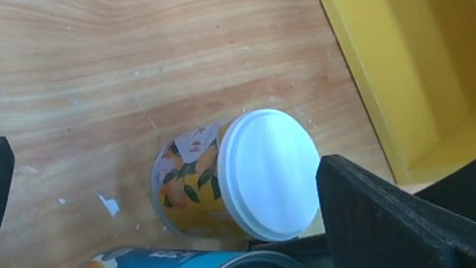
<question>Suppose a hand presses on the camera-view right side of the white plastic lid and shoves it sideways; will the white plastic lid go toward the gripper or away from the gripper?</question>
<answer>toward the gripper</answer>
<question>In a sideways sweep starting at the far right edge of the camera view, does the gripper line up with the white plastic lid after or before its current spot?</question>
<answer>before</answer>
